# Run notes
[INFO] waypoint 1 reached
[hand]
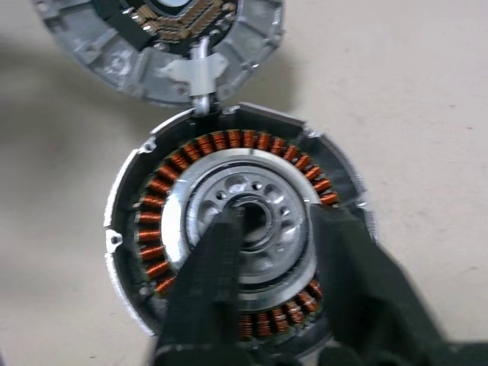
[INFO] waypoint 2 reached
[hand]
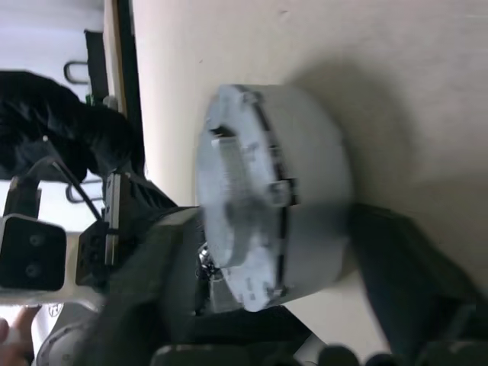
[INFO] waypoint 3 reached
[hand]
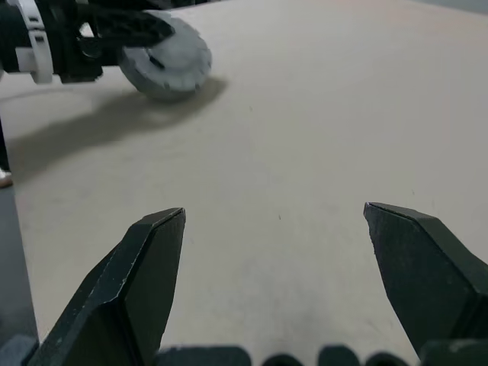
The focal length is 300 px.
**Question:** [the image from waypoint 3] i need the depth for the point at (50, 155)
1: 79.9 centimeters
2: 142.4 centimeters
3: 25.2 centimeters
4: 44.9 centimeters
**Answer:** 3

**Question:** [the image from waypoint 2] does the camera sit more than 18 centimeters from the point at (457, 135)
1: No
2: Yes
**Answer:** 1

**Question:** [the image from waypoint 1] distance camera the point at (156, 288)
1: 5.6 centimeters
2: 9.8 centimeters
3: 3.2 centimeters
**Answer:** 2

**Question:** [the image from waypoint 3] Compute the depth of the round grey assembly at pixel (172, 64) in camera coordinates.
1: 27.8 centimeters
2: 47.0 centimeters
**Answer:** 1

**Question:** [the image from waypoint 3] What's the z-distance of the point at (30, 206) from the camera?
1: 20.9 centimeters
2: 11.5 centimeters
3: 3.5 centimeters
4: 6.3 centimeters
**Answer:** 1

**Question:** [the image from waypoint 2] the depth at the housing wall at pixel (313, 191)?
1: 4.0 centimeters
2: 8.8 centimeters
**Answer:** 2

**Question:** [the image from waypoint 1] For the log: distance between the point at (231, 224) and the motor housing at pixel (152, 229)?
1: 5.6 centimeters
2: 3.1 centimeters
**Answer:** 2

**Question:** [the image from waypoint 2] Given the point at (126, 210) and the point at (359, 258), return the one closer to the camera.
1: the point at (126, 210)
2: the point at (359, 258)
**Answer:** 2

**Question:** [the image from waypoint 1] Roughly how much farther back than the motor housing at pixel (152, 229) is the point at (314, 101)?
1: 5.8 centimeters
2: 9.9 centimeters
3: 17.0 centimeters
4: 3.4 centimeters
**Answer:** 1

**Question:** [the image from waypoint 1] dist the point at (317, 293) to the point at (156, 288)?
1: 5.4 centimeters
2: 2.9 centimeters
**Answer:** 1

